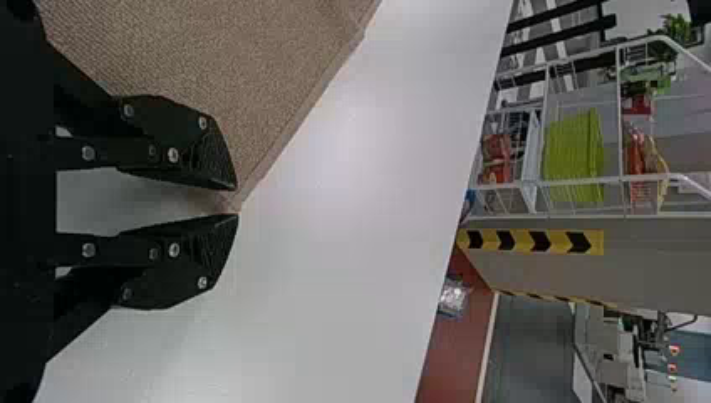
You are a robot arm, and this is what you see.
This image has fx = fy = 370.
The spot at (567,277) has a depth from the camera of 2.232 m.
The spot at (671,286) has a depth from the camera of 1.923 m.
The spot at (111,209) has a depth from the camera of 0.167 m.
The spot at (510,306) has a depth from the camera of 3.226 m.
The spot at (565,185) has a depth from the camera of 1.357 m.
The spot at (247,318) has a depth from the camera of 0.220 m.
